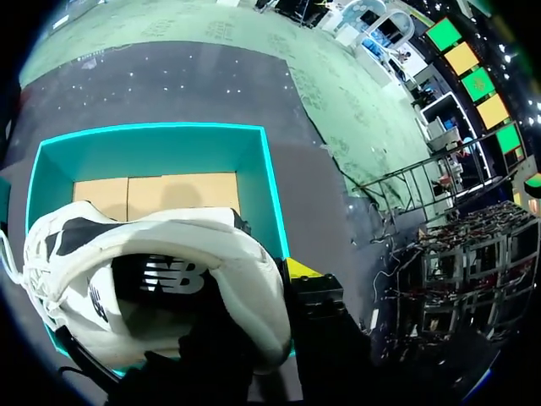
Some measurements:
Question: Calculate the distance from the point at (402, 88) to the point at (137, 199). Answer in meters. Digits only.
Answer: 6.45

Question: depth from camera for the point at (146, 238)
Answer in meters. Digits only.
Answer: 0.06

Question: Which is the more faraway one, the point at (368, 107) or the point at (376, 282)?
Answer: point at (368, 107)

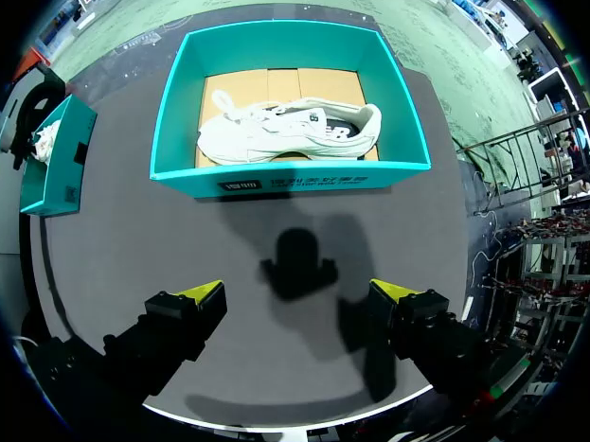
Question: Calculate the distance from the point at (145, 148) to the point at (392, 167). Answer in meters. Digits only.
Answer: 0.47

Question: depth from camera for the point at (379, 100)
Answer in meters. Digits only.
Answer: 0.31

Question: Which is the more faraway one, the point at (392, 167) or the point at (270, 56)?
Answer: point at (270, 56)

